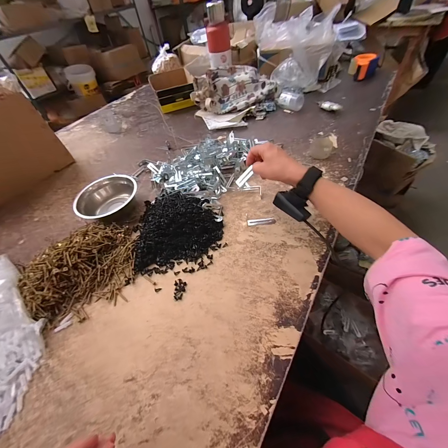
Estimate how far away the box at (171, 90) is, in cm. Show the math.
Edges: (167, 71), (179, 110)
Physical span ~ 19.6 cm
Apparent span = sqrt((179 - 167)**2 + (110 - 71)**2) = 41 px
Focal length ~ 210 px
Depth = focal length * physical span / apparent span = 210 * 19.6 / 41 = 100.4 cm
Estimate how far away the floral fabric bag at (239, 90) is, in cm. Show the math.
Edges: (190, 96), (276, 84)
Physical span ~ 35.7 cm
Apparent span = sqrt((276 - 190)**2 + (96 - 84)**2) = 87 px
Depth = focal length * physical span / apparent span = 210 * 35.7 / 87 = 86.2 cm
